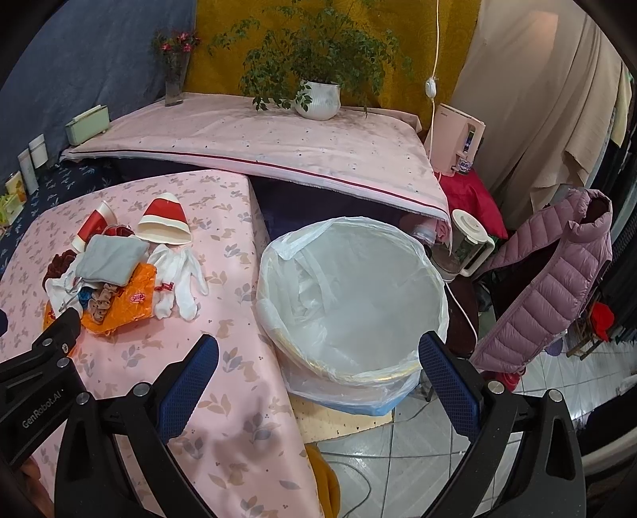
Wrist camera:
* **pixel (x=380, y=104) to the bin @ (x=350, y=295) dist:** 83.2 cm
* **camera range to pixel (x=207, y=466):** 15.3 cm
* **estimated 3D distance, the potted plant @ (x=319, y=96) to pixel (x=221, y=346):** 76.3 cm
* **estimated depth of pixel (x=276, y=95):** 64.5 cm
